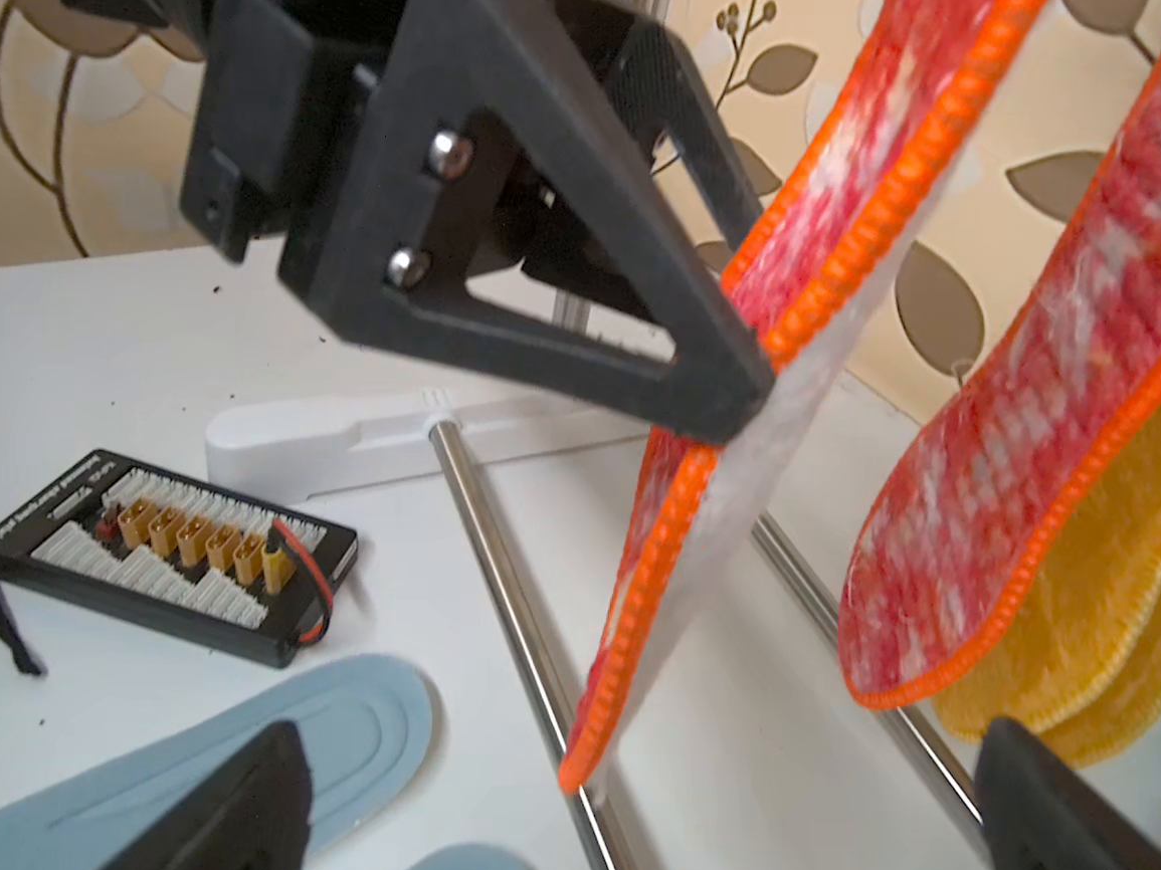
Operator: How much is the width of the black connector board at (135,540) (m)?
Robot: 0.07
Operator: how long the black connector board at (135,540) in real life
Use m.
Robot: 0.16
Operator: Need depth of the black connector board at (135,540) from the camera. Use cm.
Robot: 32
